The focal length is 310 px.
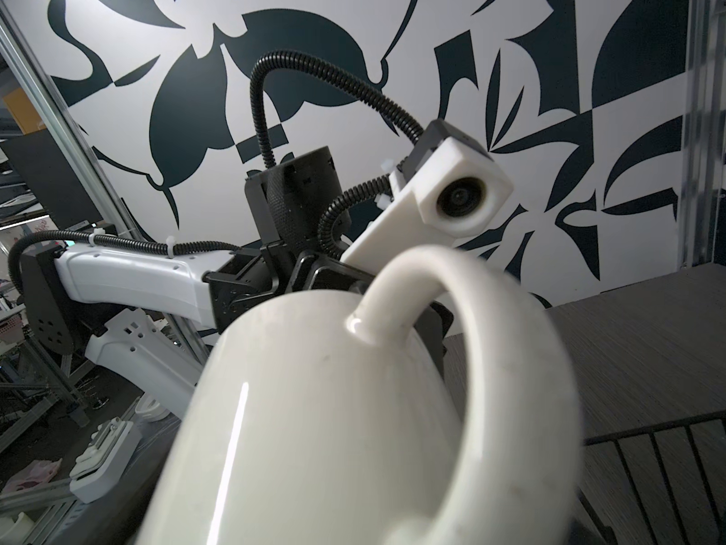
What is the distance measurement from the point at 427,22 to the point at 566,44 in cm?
21.7

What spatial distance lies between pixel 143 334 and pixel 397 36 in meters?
0.555

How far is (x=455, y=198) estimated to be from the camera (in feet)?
0.467

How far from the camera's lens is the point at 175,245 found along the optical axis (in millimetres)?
286

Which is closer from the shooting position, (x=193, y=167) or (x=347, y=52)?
(x=347, y=52)

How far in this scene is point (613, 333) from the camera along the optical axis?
1.710 ft

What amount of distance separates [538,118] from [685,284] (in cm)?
34.5

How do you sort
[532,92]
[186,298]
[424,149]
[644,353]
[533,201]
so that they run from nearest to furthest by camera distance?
[424,149] < [186,298] < [644,353] < [532,92] < [533,201]

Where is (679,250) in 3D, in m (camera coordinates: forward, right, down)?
(0.644, 0.580, -0.038)

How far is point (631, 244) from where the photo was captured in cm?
64.5

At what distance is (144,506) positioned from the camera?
0.206ft

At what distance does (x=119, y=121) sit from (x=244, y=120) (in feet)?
0.784

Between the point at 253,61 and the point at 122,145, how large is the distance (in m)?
0.296

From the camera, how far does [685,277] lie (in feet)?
1.892

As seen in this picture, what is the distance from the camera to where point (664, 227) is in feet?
2.077

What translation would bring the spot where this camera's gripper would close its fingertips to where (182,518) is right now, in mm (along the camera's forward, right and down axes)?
(-43, -19, -10)

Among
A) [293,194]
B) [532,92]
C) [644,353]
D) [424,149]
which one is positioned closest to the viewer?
[424,149]

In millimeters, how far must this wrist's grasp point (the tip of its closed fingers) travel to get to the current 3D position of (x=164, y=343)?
359

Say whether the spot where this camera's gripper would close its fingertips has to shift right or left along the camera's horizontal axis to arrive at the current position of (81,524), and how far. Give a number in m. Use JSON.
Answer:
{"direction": "left", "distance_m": 0.042}

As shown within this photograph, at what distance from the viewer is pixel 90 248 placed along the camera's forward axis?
0.292 metres

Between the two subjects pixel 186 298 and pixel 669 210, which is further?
pixel 669 210

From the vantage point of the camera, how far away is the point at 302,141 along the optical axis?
54.6cm

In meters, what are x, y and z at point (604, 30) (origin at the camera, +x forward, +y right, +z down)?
(0.514, 0.360, -0.343)

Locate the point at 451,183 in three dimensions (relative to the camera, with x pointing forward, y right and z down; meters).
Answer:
(0.138, 0.037, -0.036)

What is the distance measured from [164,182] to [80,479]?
542mm

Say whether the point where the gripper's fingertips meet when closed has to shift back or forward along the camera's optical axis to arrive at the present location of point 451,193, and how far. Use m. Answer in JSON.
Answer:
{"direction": "forward", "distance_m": 0.048}

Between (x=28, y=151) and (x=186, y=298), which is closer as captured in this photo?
(x=186, y=298)
